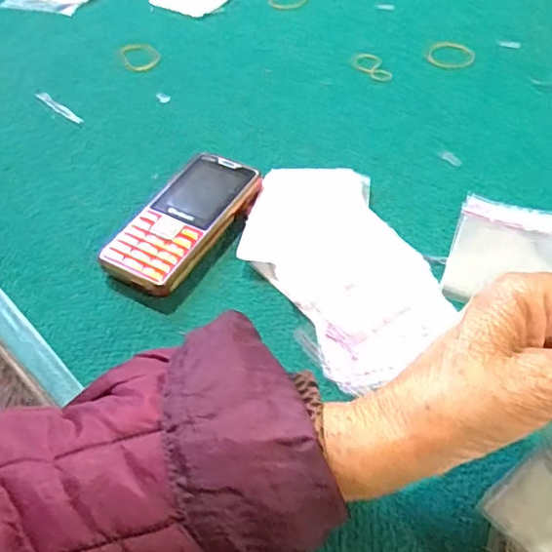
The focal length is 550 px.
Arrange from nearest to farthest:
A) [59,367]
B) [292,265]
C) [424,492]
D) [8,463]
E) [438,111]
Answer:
[8,463] → [424,492] → [59,367] → [292,265] → [438,111]

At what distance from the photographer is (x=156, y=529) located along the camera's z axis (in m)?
0.22

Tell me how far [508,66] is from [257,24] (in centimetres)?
25.7

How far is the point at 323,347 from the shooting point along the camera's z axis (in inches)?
13.05

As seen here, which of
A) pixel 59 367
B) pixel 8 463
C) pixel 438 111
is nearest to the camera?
pixel 8 463

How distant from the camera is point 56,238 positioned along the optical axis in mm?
400

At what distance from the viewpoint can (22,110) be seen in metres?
0.50

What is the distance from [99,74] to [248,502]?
0.46m

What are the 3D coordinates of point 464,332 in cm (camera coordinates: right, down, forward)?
(7.6, 2.3, 22.3)

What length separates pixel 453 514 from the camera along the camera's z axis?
271mm

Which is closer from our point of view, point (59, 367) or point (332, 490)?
point (332, 490)

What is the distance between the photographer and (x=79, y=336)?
1.139ft

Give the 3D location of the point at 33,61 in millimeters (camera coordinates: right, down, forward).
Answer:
(-250, -221, 569)

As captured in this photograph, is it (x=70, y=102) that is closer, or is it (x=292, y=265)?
(x=292, y=265)

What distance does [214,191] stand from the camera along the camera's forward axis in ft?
1.29

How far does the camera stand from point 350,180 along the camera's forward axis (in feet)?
1.36

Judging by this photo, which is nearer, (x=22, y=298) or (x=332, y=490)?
(x=332, y=490)

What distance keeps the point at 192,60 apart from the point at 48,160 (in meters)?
0.19

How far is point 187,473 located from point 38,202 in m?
0.29

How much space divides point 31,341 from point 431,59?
428 millimetres

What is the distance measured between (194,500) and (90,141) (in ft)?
1.15

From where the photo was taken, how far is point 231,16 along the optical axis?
600mm

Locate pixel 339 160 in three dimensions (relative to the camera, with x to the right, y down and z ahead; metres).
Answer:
(0.052, -0.094, 0.449)
